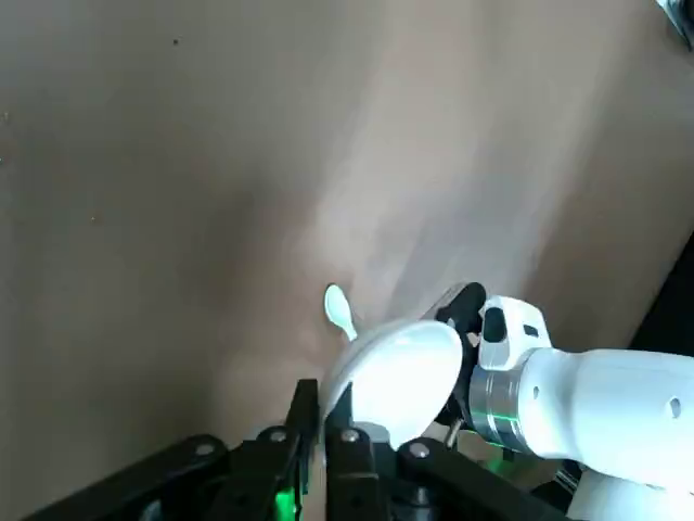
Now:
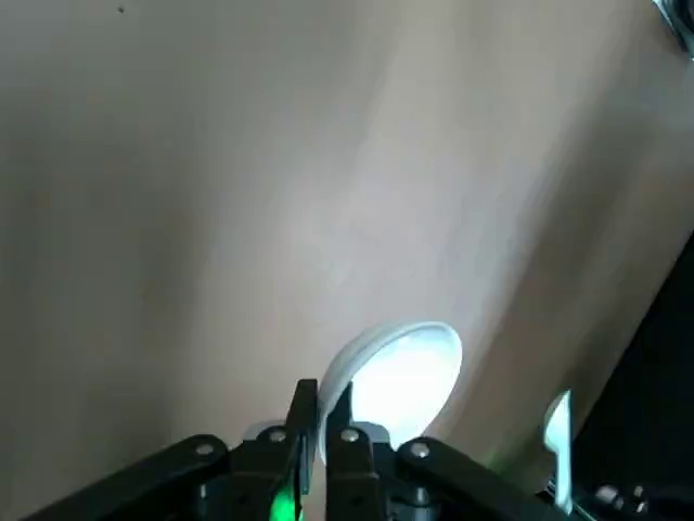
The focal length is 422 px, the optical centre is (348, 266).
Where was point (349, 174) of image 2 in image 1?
[377, 183]
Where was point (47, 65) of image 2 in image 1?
[112, 97]
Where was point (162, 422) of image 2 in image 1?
[204, 423]
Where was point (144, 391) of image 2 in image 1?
[190, 394]
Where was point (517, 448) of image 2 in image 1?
hidden
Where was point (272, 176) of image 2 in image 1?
[307, 189]
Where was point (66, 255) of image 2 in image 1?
[124, 270]
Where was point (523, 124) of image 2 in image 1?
[536, 129]
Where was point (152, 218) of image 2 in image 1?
[200, 233]
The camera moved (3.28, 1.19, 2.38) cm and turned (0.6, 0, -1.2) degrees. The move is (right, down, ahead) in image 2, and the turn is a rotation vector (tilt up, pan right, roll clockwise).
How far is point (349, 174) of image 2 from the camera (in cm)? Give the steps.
Match in image 1: (377, 183)
Lens distortion: small
Corrected for the turn = (377, 183) rotated by (-0.6, 0, 1.2) degrees = (379, 188)
Parallax in x = 379 - 349 = 30 px
Pixels from centre = 379 - 348 = 31 px
Depth = (focal length * move right - pixels from centre * move ahead) / parallax = (422 * 3.28 - 31 * 2.38) / 30 = (1384.16 - 73.78) / 30 = 1310.38 / 30 = 43.7 cm
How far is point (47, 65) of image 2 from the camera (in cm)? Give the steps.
Match in image 1: (112, 97)
Lens distortion: small
Corrected for the turn = (112, 97) rotated by (-0.6, 0, 1.2) degrees = (117, 97)
Parallax in x = 117 - 47 = 70 px
Pixels from centre = 117 - 348 = -231 px
Depth = (focal length * move right - pixels from centre * move ahead) / parallax = (422 * 3.28 - (-231) * 2.38) / 70 = (1384.16 - (-549.78)) / 70 = 1933.94 / 70 = 27.6 cm
